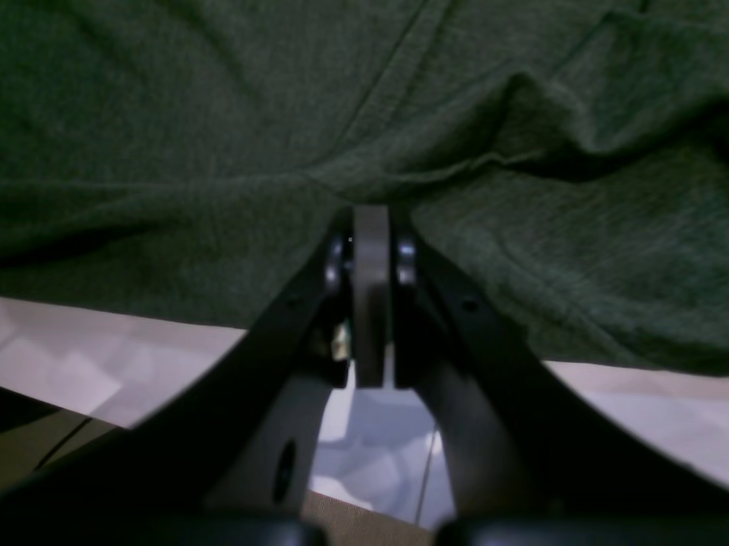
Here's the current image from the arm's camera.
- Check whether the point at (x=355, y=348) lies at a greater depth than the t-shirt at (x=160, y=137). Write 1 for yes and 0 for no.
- 0
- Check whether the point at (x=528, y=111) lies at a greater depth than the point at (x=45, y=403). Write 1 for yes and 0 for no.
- 0
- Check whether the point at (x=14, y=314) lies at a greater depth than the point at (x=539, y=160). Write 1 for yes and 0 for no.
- 1
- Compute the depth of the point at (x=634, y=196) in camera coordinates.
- 134mm
